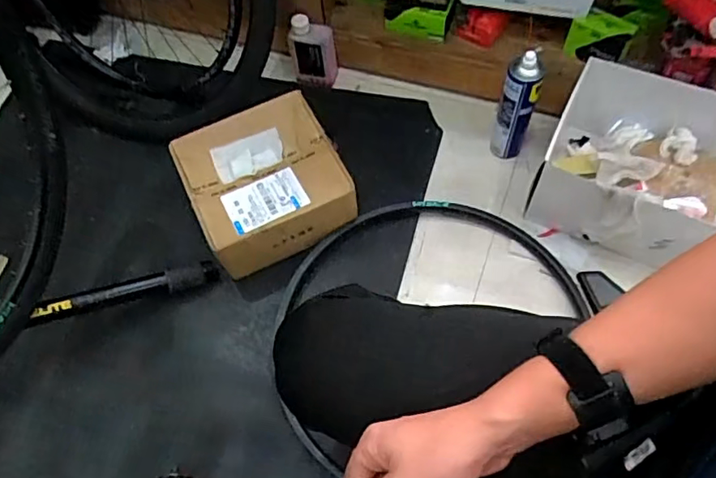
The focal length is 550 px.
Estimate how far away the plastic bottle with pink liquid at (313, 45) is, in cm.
116.1
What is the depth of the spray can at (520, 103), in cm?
105.0
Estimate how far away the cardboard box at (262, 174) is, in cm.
103.0
